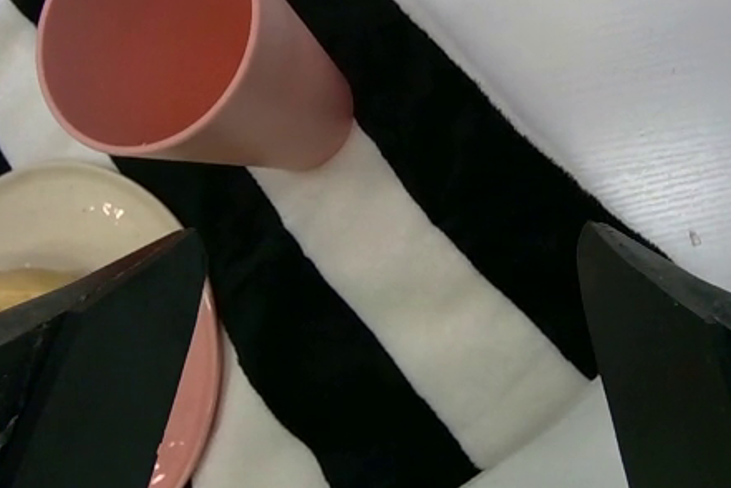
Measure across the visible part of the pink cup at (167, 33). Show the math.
Real size ≈ 10.1 cm
Opposite edges: (41, 24), (318, 45)
Size in pixels = √((318 - 41)² + (45 - 24)²) = 278 px
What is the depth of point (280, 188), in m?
0.331
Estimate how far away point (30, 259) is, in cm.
35.9
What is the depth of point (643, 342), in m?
0.104
